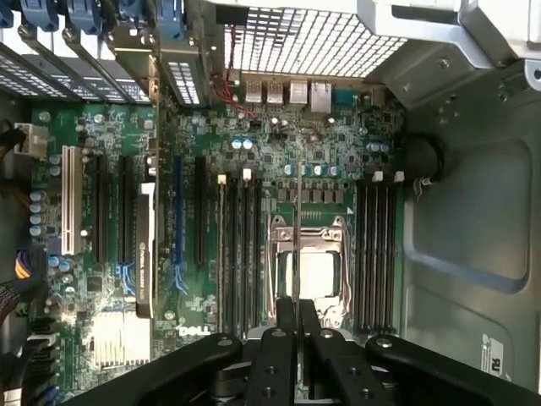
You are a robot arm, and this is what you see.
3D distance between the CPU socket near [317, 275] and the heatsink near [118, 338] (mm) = 175
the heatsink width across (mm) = 45
